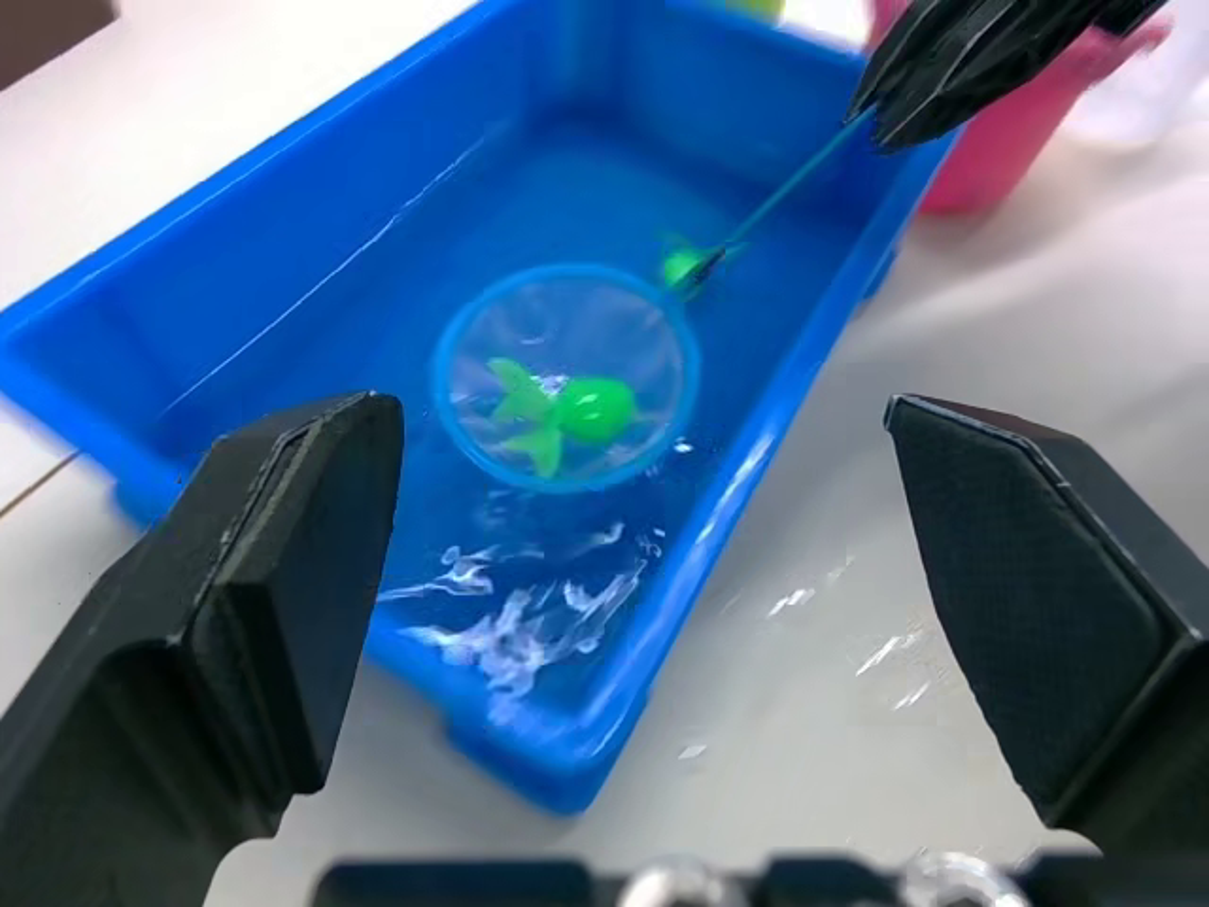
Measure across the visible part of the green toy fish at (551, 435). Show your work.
Actual size ≈ 2.9 cm
Edges: (544, 477), (561, 388)
Size in pixels = sqrt((561 - 544)^2 + (477 - 388)^2) = 91 px
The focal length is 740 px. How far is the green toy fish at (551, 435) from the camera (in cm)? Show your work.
Depth = focal length * actual size / size in pixels = 740 * 2.9 / 91 = 23.6 cm
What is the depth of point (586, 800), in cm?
20.2
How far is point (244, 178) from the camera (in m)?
0.234
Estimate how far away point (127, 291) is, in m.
0.217
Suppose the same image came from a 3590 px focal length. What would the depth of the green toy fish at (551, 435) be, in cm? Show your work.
Depth = focal length * actual size / size in pixels = 3590 * 2.9 / 91 = 114.4 cm
